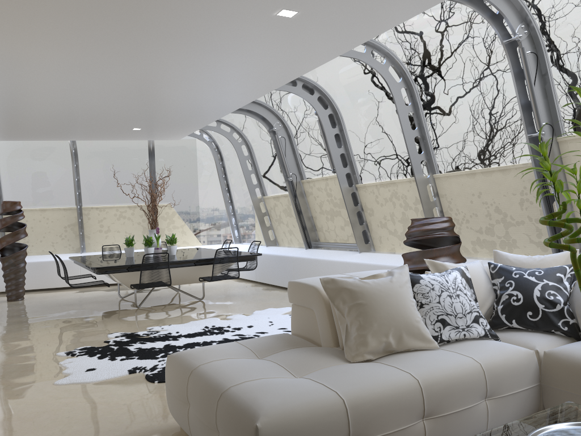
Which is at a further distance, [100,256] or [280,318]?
[100,256]

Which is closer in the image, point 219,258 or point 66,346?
point 66,346

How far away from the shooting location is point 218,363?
2875mm

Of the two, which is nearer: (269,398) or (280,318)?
(269,398)

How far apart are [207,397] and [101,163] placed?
9.14m

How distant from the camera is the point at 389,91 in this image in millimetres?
6266

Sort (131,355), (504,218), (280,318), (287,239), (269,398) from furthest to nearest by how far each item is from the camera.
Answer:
(287,239) > (280,318) > (504,218) > (131,355) > (269,398)

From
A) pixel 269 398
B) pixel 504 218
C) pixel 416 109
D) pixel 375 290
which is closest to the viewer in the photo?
pixel 269 398

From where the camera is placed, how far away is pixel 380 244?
24.2 ft

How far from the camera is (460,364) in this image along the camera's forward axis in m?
2.73

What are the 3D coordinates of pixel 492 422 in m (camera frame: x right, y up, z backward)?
(1.11, -1.12, -2.75)

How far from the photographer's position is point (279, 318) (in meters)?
6.44

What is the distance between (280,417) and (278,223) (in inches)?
306

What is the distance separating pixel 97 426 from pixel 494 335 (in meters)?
2.61

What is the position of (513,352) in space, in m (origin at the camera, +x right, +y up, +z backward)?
(1.30, -0.78, -2.92)

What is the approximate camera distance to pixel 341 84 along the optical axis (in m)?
6.78

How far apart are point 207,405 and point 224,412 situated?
0.73 ft

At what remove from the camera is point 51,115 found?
7172mm

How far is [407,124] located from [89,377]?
14.0 feet

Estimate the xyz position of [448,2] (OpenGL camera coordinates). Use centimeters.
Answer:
(147, 200, -467)

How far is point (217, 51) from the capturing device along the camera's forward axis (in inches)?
188

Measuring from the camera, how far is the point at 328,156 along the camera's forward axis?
24.1 feet

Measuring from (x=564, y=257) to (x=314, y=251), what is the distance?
201 inches
